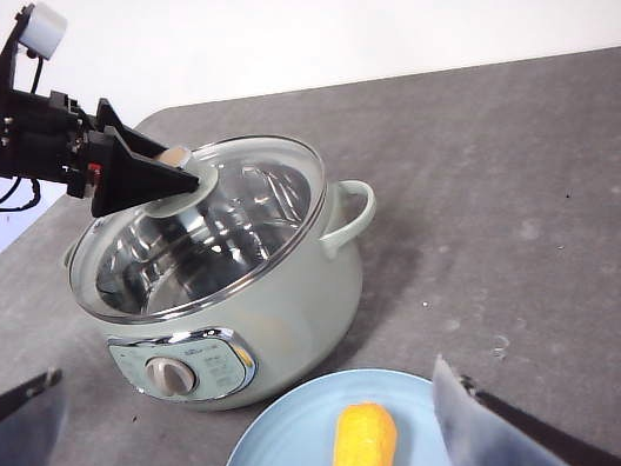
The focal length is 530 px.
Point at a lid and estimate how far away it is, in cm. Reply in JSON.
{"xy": [162, 259], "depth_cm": 53.7}
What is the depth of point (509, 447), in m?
0.101
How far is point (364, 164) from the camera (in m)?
0.661
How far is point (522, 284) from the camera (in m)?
0.445
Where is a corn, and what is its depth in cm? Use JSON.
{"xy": [366, 430], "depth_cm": 35.9}
